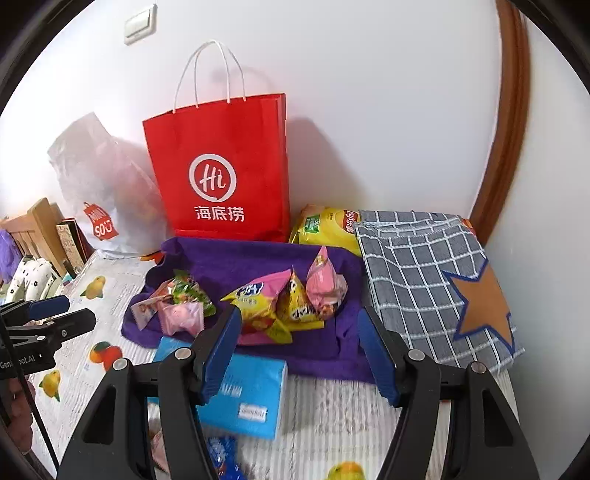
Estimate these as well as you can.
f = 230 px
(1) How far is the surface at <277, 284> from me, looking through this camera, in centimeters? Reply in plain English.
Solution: In camera coordinates, the surface at <277, 284> has a depth of 28.4 centimeters.
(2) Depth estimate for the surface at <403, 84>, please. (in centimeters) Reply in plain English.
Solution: The distance between the lens and the surface at <403, 84> is 30.2 centimeters.
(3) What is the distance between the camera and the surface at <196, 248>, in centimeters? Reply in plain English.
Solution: The distance from the camera to the surface at <196, 248> is 39.9 centimeters.
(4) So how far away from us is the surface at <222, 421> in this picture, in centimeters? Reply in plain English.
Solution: The surface at <222, 421> has a depth from the camera of 16.1 centimeters.
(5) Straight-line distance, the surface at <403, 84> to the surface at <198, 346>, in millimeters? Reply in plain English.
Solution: Measured point to point, the surface at <403, 84> and the surface at <198, 346> are 472 millimeters apart.
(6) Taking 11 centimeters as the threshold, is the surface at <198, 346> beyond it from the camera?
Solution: no
